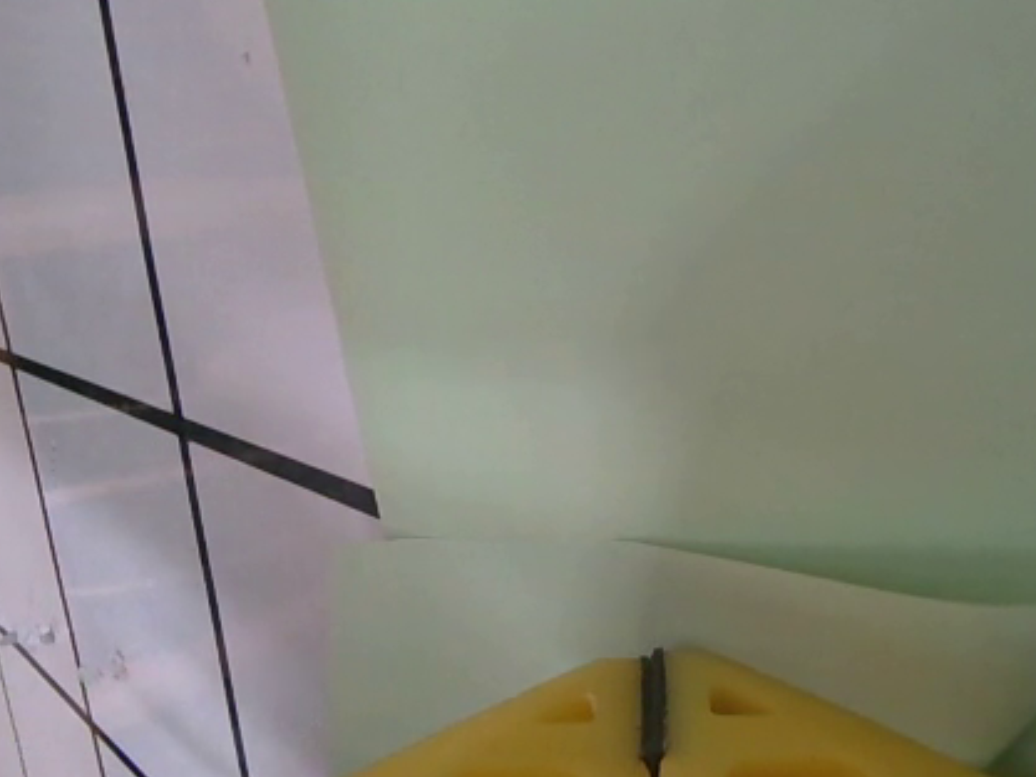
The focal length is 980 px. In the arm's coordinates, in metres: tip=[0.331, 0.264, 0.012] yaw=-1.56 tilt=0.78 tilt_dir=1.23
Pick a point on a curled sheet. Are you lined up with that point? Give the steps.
Curled sheet: at (761, 93)
Going straight down, the gripper lands at: (675, 700)
Offset right in the image ≈ 0.012 m
Offset up in the image ≈ 0.056 m
Image right, in the arm's axes = (cos(yaw), sin(yaw)) = (cos(-1.56), sin(-1.56)) = (0.011, -1.000)
Image up, in the arm's axes = (-sin(yaw), cos(yaw)) = (1.000, 0.011)
Move = offset right * image right + offset up * image up = 0.012 * (0.011, -1.000) + 0.056 * (1.000, 0.011) = (0.056, -0.011) m
Target = tip + move = (0.331, 0.264) + (0.056, -0.011) = (0.387, 0.253) m
Length of the move = sqrt(0.056^2 + (-0.011)^2) = 0.057 m
Lined up (within 0.02 m)? 0.057 >= 0.02, so no
